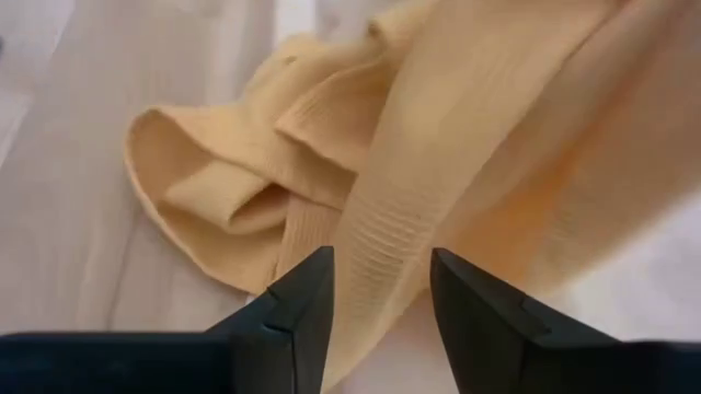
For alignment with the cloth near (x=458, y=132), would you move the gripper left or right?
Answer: For the cloth near (x=458, y=132), it's right.
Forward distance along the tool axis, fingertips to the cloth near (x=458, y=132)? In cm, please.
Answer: The cloth near (x=458, y=132) is 2.4 centimetres ahead.
